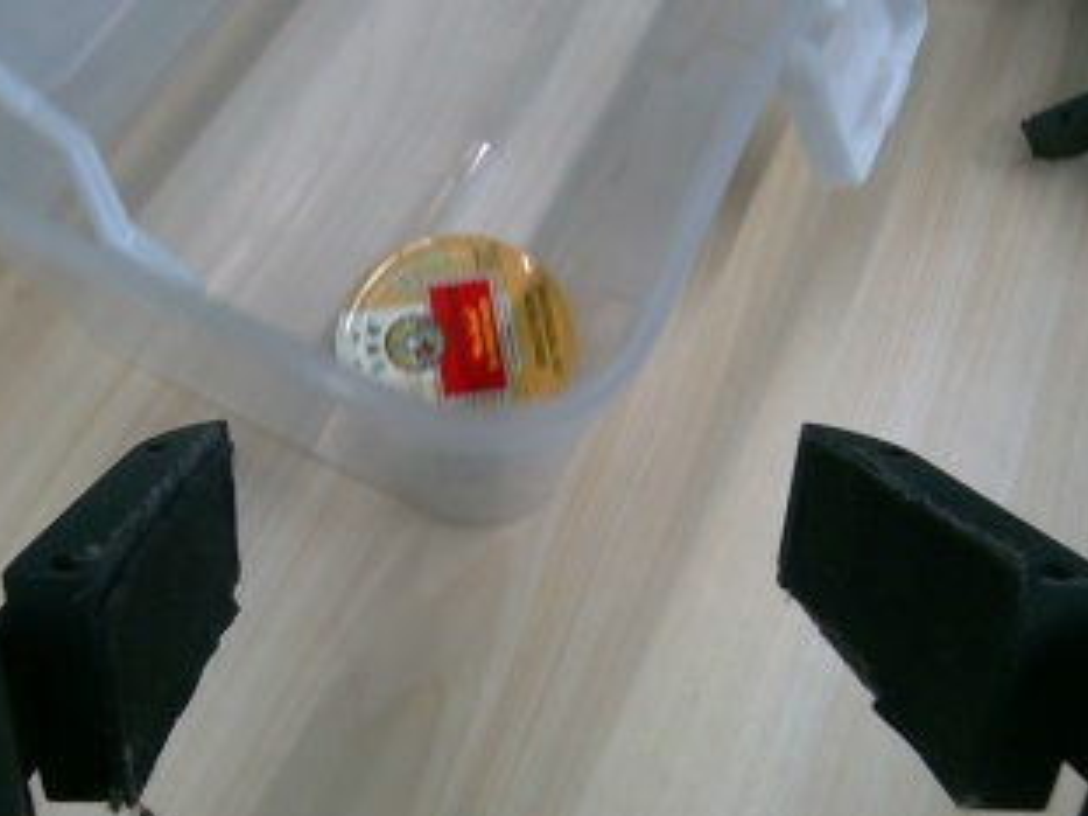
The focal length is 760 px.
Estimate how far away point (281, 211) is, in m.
0.27
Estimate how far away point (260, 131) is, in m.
0.28
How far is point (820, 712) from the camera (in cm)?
20.8
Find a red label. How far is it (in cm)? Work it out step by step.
Position in the image: (456, 323)
Endpoints: (460, 281), (476, 389)
Apparent size = sqrt((476 - 460)^2 + (389 - 281)^2) = 109 px
True size ≈ 3.4 cm
Distance = focal length * true size / apparent size = 760 * 3.4 / 109 = 23.7 cm
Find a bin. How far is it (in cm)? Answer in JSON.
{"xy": [281, 106], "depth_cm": 28.5}
